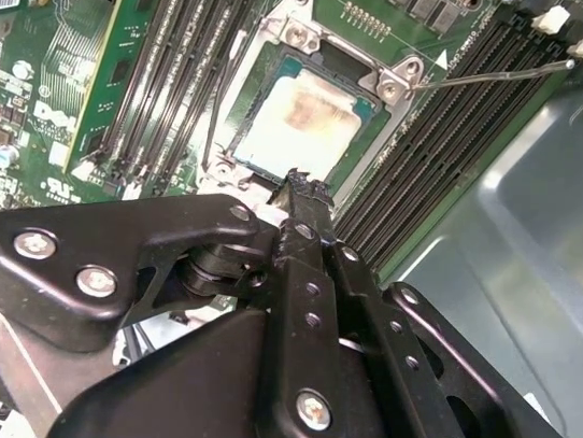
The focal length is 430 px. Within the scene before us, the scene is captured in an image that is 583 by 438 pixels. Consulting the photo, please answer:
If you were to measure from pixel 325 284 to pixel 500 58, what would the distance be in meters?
0.144

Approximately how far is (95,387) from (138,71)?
0.509 ft

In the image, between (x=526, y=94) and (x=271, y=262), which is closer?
(x=271, y=262)

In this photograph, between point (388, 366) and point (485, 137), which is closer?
point (388, 366)

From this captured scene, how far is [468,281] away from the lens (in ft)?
0.647

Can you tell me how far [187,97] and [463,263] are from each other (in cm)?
14.9

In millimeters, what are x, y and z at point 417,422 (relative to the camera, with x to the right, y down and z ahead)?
(21, 33, 70)

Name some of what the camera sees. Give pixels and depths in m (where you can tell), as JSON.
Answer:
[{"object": "cpu", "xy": [299, 121], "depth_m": 0.190}, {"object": "thin metal locking lever", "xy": [500, 75]}]

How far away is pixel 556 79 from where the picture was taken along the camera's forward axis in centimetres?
19.2

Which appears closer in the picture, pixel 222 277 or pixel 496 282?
pixel 222 277

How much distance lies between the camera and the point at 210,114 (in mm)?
194

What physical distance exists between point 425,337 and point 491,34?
0.134 meters

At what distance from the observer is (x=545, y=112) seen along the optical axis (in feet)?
0.656

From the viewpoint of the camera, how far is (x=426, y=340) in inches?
4.32

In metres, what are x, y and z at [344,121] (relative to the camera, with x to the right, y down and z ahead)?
(0.023, -0.043, 0.192)

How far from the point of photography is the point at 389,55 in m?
0.184

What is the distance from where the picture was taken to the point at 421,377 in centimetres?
8.2

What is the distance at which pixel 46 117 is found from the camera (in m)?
0.193
